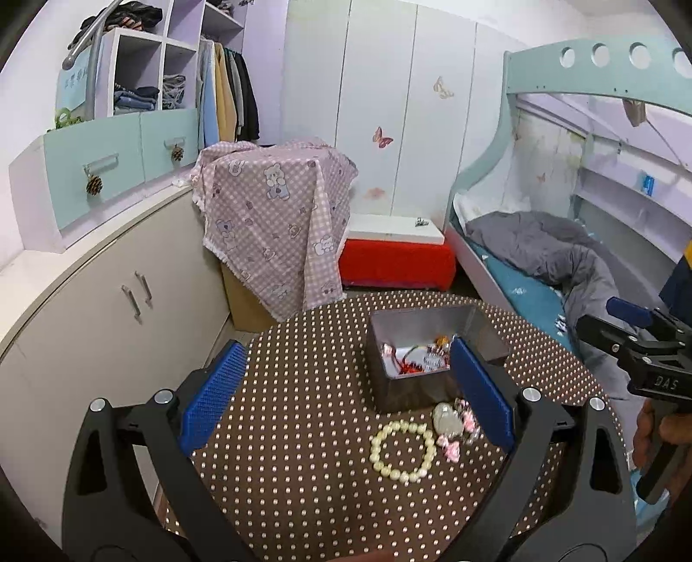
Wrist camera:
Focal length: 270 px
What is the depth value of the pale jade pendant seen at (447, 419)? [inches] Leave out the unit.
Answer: 9.2
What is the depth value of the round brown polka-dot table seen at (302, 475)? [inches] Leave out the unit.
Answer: 7.3
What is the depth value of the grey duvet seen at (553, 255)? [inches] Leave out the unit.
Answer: 38.1
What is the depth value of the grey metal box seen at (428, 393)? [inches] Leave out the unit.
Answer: 9.3
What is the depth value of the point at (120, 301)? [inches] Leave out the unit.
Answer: 19.2
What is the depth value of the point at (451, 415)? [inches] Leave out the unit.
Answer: 9.4
